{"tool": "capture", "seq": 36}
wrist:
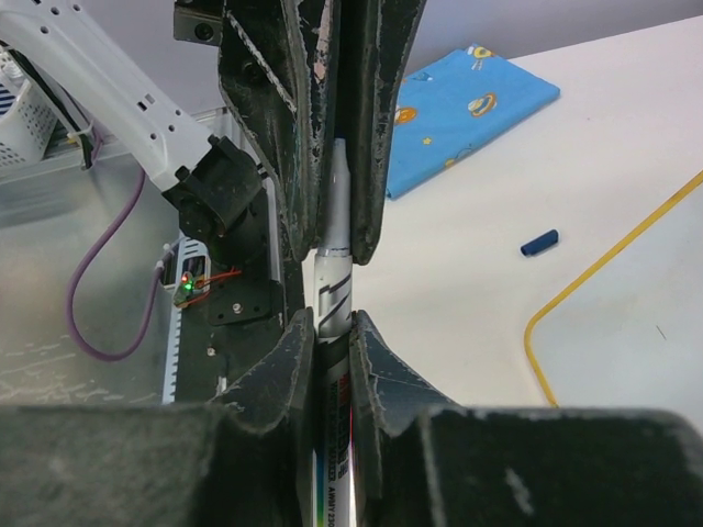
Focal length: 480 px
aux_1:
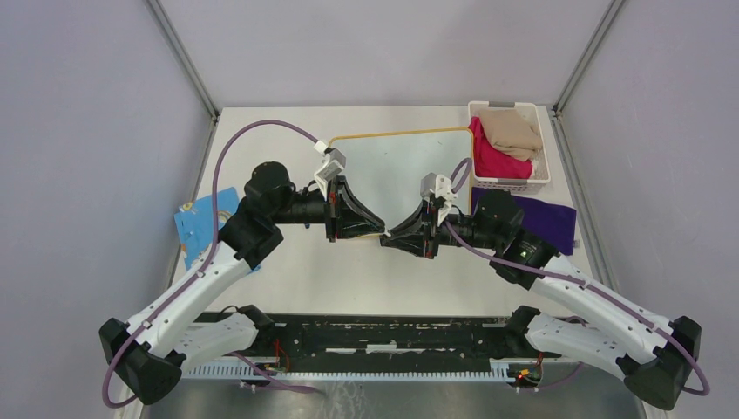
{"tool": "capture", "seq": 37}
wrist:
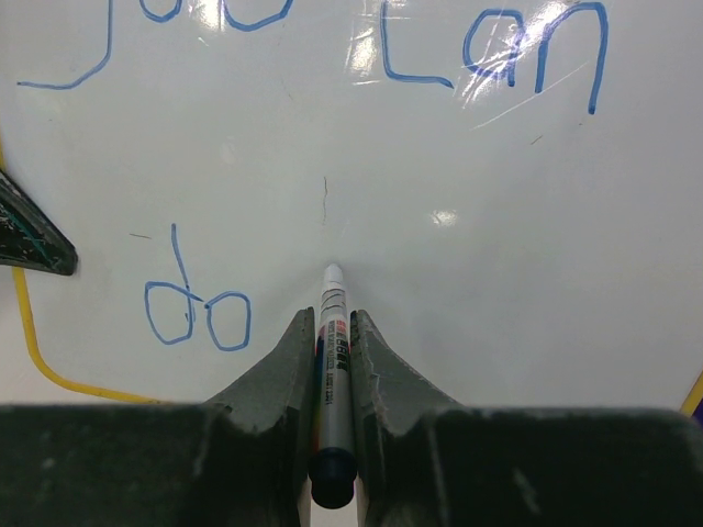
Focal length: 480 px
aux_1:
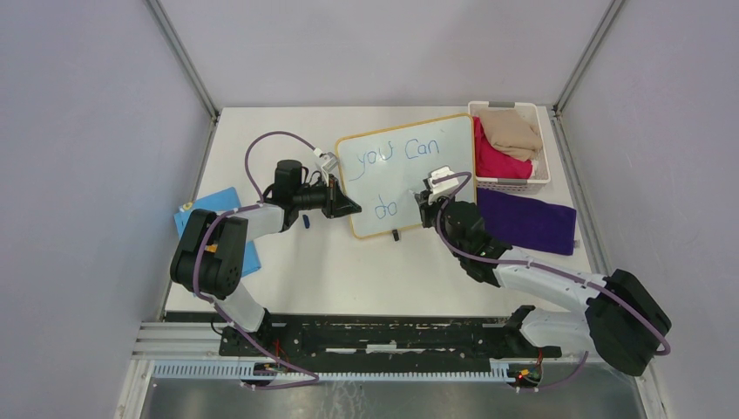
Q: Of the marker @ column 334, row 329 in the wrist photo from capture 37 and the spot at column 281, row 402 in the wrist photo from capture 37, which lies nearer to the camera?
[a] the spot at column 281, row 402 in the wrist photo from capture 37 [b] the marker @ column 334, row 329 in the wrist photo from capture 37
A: [a]
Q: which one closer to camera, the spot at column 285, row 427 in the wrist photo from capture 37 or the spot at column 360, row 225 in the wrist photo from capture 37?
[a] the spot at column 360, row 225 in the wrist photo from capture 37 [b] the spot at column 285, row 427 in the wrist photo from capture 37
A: [b]
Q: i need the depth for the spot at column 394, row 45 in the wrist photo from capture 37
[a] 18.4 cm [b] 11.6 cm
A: [a]
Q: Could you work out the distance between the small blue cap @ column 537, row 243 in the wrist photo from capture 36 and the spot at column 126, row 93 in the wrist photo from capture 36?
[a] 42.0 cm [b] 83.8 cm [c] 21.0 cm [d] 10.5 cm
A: [a]
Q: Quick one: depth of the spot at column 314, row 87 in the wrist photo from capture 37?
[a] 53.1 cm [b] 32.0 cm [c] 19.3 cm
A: [c]
